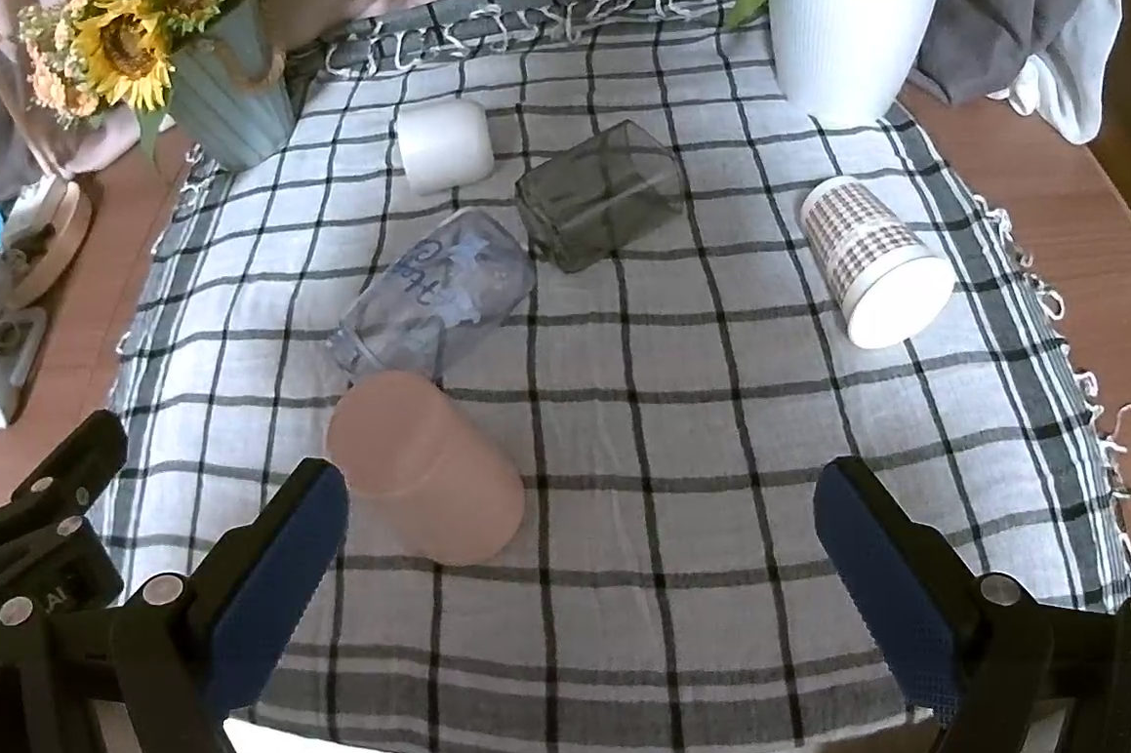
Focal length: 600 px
1. Claim one: the sunflower vase sits left of the white cup located at column 445, row 146. Claim two: the sunflower vase sits right of the white cup located at column 445, row 146. Which claim is true, the first claim or the second claim?
The first claim
2. If a robot sorting these two by position mixed up its rule and ordered them right-to-left instead of left-to-right, which comes first, the sunflower vase or the white cup located at column 445, row 146?
The white cup
3. Suppose the wrist-camera picture is spun 180 degrees. Of the patterned paper cup located at column 874, row 273 or the pink cup located at column 425, row 468, which ends up closer to the image's bottom?
The patterned paper cup
